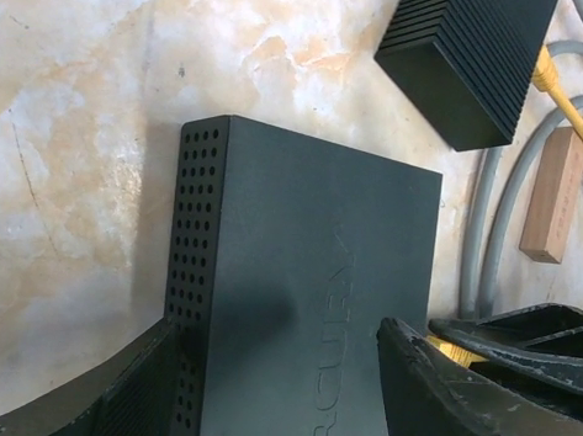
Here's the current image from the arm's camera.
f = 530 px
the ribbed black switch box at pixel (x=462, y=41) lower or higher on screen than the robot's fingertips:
higher
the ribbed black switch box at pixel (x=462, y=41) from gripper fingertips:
13 centimetres
